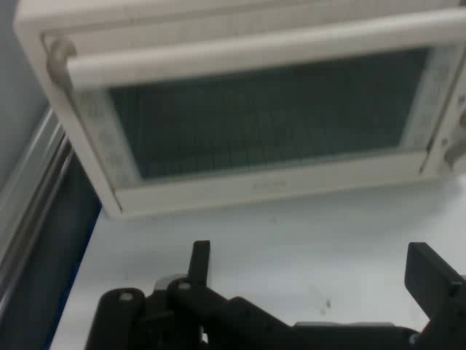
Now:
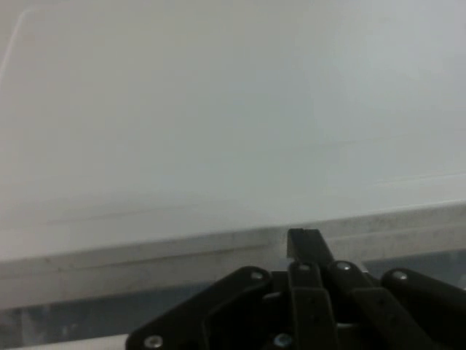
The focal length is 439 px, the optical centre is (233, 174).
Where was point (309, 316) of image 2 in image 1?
on the gripper
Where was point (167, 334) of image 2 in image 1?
on the gripper
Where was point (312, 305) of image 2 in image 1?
on the gripper
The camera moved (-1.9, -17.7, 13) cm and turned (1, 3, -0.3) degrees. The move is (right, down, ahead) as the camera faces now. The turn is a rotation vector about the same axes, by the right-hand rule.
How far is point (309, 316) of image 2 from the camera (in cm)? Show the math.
Match in image 1: it moves with the camera, so can't triangulate
Estimated depth ~ 10.7 cm
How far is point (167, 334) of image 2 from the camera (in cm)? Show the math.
Match in image 1: it moves with the camera, so can't triangulate
Estimated depth ~ 10.5 cm
